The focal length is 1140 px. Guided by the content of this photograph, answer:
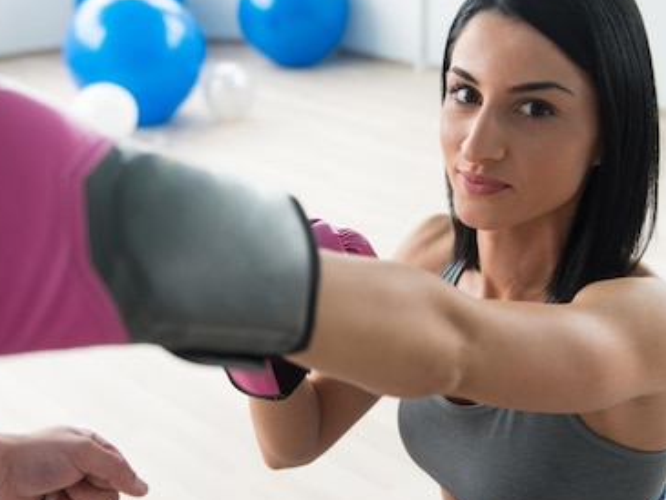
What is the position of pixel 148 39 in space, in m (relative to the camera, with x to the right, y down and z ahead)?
(-0.69, -0.79, 4.29)

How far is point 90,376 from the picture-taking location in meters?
2.78

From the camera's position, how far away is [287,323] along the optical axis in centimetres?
61

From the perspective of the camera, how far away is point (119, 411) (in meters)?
2.62

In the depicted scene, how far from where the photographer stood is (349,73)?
526cm

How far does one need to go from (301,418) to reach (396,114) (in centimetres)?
339

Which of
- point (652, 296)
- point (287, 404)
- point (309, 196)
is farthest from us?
point (309, 196)

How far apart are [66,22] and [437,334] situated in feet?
17.6

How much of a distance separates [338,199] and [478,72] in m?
2.58

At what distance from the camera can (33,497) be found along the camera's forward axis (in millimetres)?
1249

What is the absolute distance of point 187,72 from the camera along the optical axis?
4.46m

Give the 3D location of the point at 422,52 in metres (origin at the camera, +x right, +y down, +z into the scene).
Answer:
(0.41, -0.91, 5.24)

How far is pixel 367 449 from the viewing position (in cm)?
244

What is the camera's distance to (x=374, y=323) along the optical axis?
665 mm

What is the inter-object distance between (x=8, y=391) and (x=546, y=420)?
1867mm

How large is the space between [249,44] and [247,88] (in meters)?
1.20

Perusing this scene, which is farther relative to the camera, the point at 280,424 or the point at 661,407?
the point at 280,424

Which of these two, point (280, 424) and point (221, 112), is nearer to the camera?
point (280, 424)

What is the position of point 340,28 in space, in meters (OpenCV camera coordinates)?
(0.03, -1.03, 5.32)

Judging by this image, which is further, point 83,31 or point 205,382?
point 83,31

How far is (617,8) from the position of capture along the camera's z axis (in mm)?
1105

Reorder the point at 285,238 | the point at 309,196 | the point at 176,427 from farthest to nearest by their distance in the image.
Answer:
the point at 309,196
the point at 176,427
the point at 285,238

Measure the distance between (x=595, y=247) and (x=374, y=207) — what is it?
2.45m
